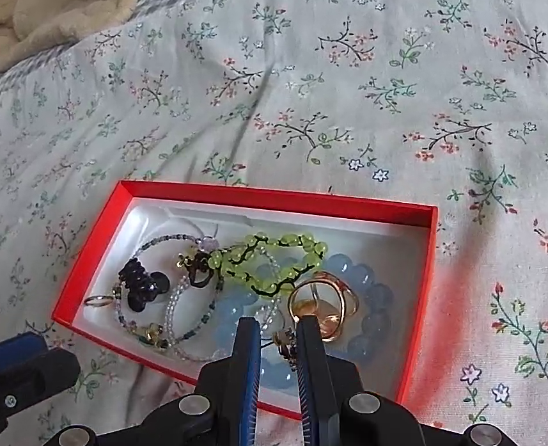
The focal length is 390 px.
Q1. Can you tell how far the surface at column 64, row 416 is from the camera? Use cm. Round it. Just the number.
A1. 22

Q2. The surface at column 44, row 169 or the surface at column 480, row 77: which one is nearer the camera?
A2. surface at column 480, row 77

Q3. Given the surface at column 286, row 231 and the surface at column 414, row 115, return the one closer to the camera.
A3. surface at column 286, row 231

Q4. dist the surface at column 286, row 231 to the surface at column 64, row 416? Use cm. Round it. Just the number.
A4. 20

